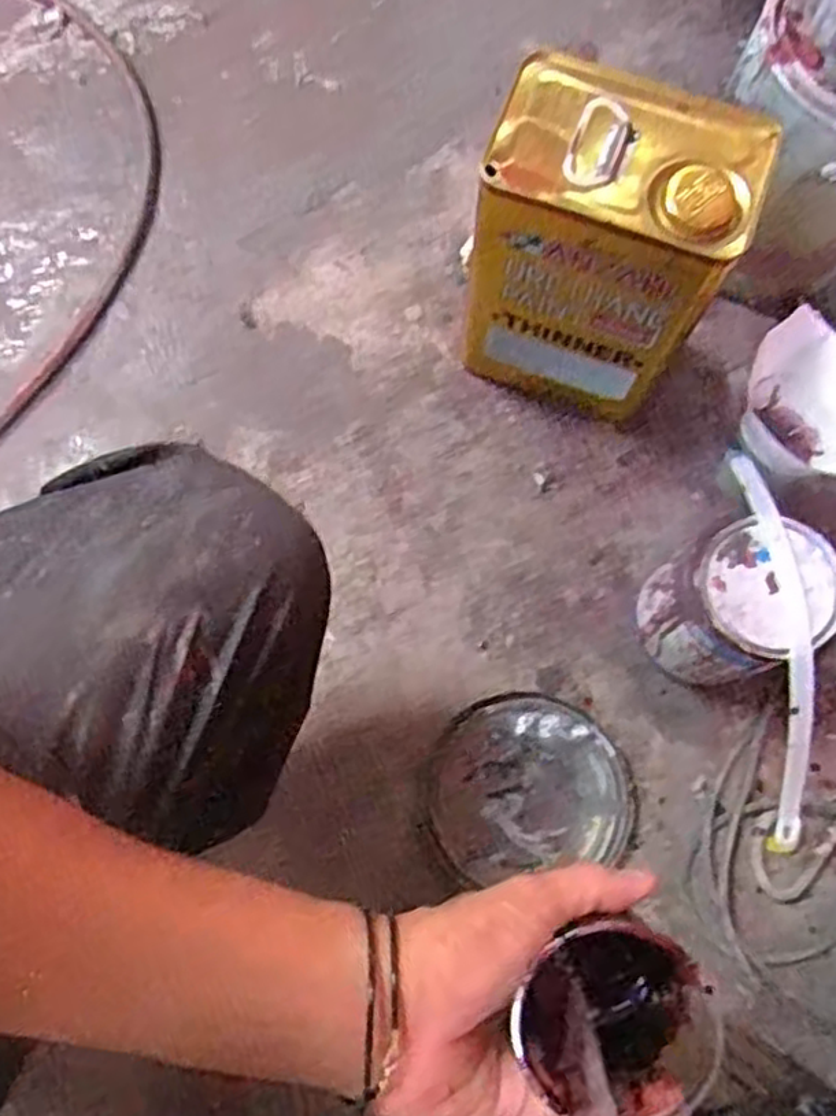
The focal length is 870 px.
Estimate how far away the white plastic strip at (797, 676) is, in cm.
59.2
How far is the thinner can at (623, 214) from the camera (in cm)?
62.1
